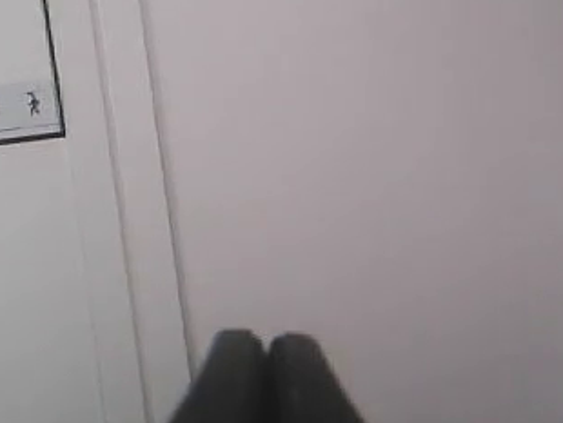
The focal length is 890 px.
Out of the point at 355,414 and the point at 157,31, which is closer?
the point at 355,414

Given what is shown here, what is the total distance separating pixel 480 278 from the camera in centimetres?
116.8

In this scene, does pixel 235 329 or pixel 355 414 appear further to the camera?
pixel 235 329

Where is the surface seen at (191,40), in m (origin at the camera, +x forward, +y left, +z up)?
(1.141, 0.116, 0.220)

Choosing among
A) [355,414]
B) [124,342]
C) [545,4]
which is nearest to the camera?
[355,414]

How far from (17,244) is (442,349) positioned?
1.916ft

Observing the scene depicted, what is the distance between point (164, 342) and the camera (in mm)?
1215

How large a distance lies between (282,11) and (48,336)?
21.41 inches

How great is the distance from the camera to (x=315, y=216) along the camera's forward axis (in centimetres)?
116.6

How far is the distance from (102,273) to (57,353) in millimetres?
135

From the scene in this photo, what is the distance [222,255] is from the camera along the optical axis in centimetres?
117.5

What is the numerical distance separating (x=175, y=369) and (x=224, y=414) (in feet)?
3.78

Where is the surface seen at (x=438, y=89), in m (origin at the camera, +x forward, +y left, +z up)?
(1.143, -0.201, 0.156)

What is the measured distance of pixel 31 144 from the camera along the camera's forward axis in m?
1.19

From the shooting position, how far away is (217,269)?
3.867ft

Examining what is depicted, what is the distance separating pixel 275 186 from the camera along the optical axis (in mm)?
1162

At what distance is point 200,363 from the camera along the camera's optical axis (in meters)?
1.21

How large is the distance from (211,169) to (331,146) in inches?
6.25

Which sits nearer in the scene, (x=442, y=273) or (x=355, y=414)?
(x=355, y=414)

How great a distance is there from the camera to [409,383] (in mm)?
1189

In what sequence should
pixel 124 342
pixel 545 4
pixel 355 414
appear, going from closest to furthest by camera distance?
1. pixel 355 414
2. pixel 545 4
3. pixel 124 342

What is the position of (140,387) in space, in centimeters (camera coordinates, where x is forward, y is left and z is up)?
(123.5, 19.2, -24.0)

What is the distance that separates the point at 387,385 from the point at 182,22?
54.4 cm
